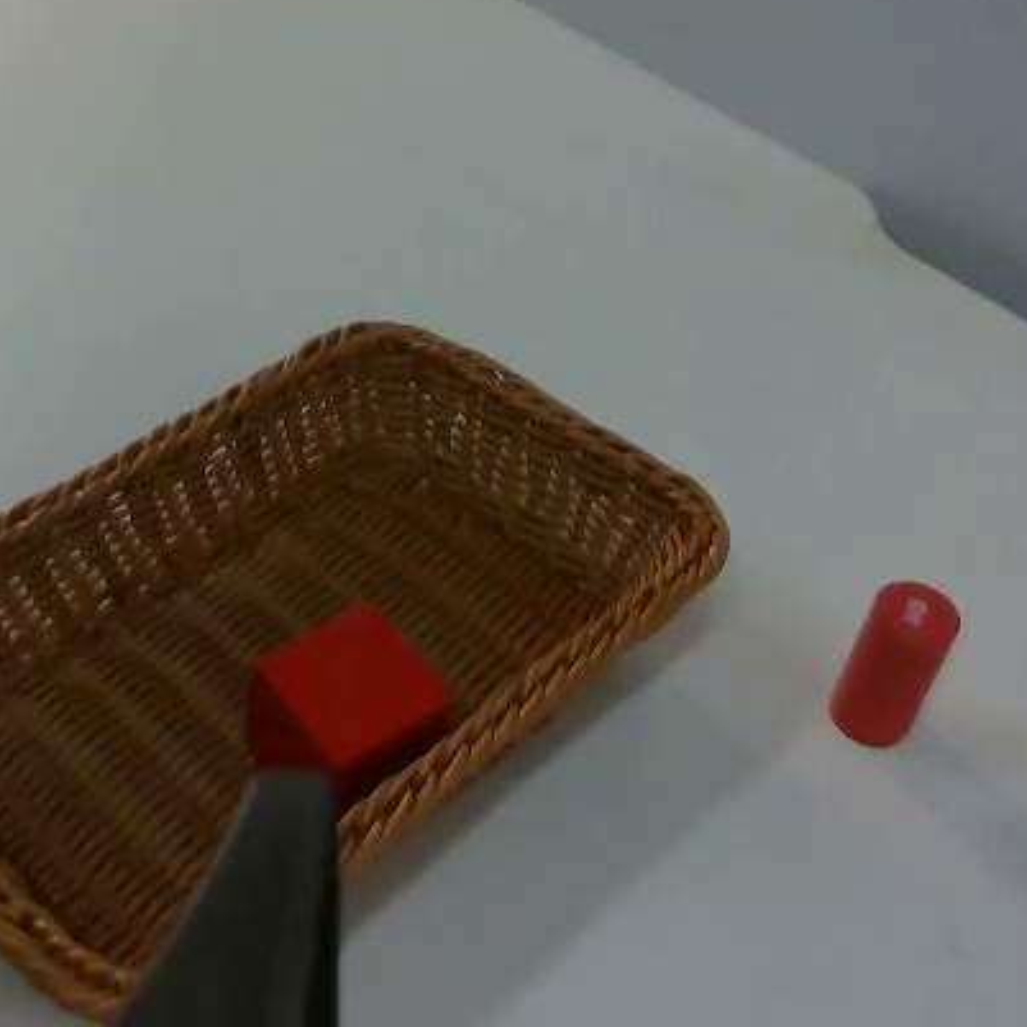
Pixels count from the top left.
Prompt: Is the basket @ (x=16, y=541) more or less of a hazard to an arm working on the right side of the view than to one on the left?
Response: less

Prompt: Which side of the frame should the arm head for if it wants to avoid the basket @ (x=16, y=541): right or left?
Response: right

